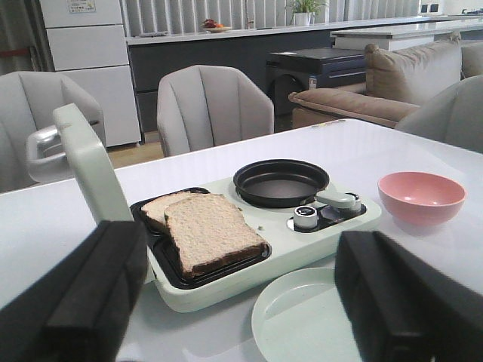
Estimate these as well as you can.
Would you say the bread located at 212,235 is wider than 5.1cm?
Yes
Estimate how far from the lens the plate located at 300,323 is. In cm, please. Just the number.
43.3
